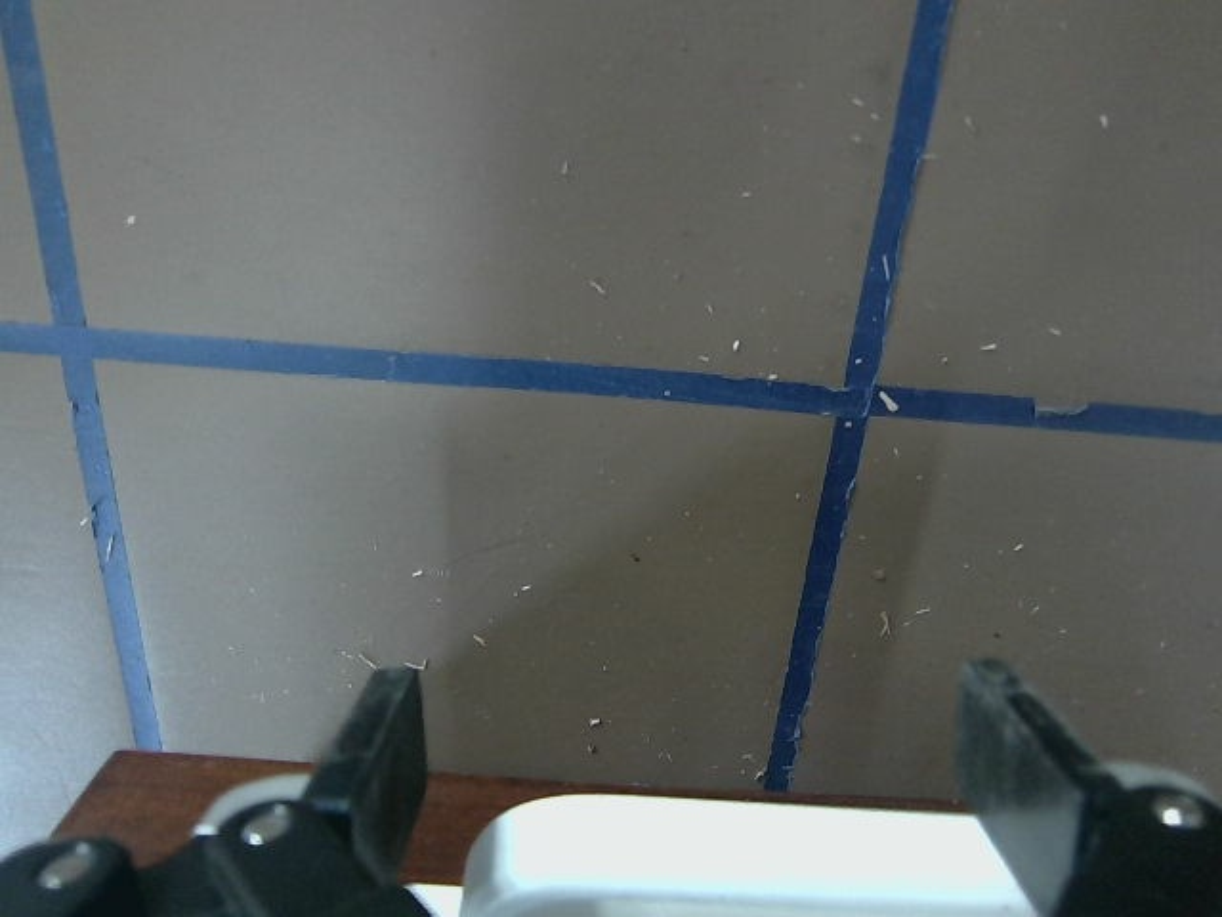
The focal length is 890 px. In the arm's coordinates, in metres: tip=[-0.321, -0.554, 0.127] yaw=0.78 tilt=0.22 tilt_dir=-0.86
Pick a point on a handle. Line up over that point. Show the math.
Handle: at (747, 853)
Spot straight below the gripper: (676, 413)
Gap right in the image ~ 0.010 m
Gap up in the image ~ -0.028 m
Image right, in the arm's axes = (cos(yaw), sin(yaw)) = (cos(0.78), sin(0.78)) = (0.711, 0.703)
Image up, in the arm's axes = (-sin(yaw), cos(yaw)) = (-0.703, 0.711)
Move = gap right * image right + gap up * image up = 0.010 * (0.711, 0.703) + (-0.028) * (-0.703, 0.711) = (0.027, -0.013) m
New position = tip + move = (-0.321, -0.554) + (0.027, -0.013) = (-0.294, -0.567) m
Distance to move = sqrt(0.027**2 + (-0.013)**2) = 0.030 m
Lined up to begin with (within 0.02 m)? 0.030 >= 0.02, so no
